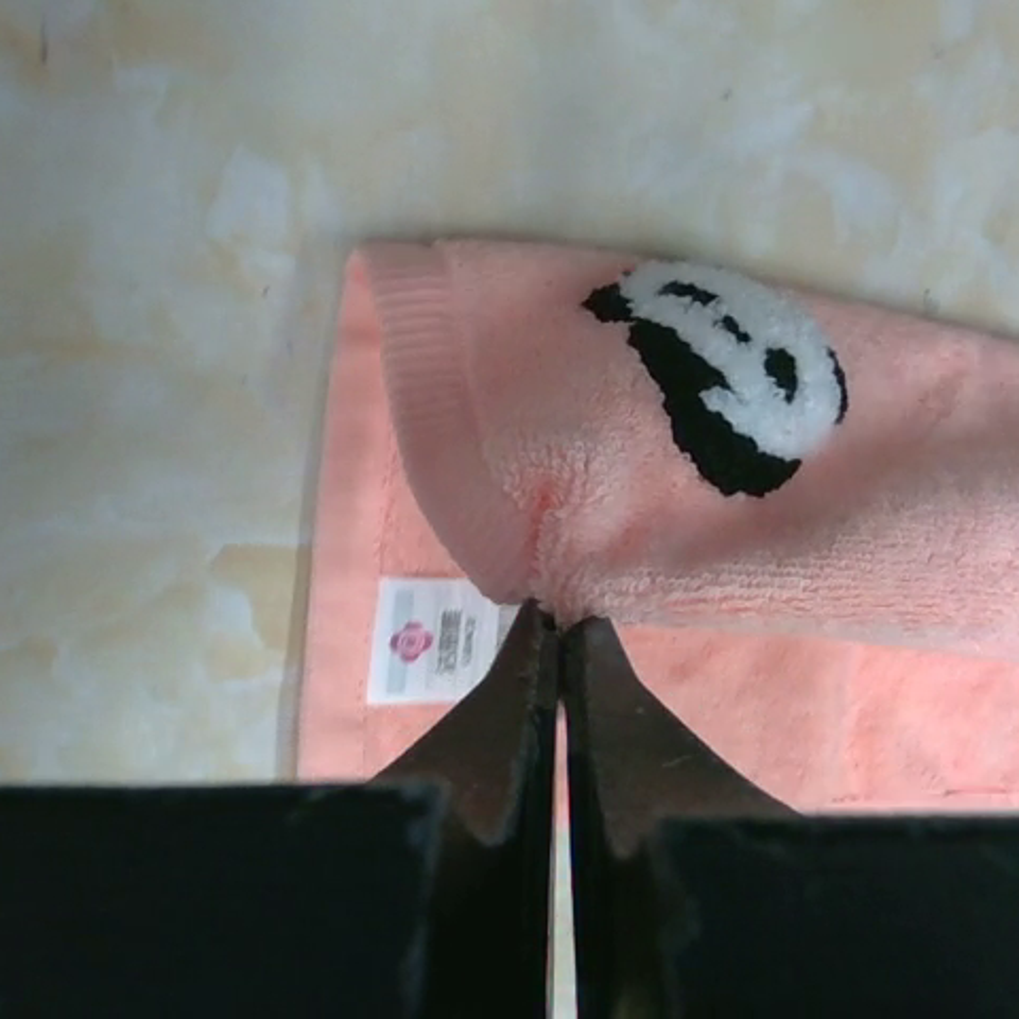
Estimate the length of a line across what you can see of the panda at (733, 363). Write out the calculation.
True span ≈ 5.0 cm
Edge pixels: (664, 261), (799, 462)
Span in the image = sqrt((799 - 664)^2 + (462 - 261)^2) = 242 px
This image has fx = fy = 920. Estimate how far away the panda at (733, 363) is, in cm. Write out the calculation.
Distance = focal length * true span / span in the image = 920 * 5.0 / 242 = 19.0 cm
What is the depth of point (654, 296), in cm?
17.8
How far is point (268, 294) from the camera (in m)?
0.179
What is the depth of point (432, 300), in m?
0.167
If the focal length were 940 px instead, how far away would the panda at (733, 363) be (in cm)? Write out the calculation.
Distance = focal length * true span / span in the image = 940 * 5.0 / 242 = 19.4 cm
